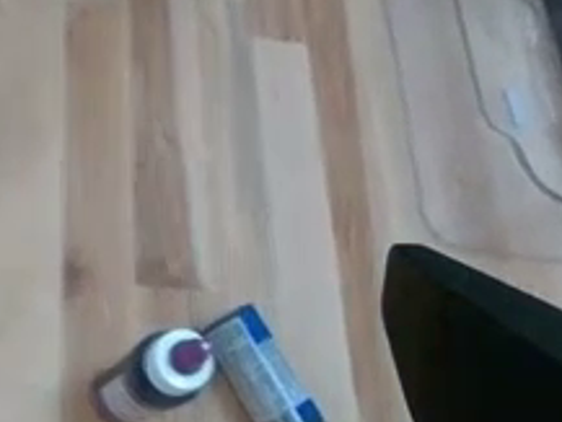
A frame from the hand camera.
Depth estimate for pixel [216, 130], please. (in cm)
54.6 cm
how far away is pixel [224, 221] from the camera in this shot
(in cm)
52.3 cm
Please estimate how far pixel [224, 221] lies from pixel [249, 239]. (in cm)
1.9 cm
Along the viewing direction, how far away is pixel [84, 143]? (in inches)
19.6 in
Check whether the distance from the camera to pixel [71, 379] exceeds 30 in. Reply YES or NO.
NO
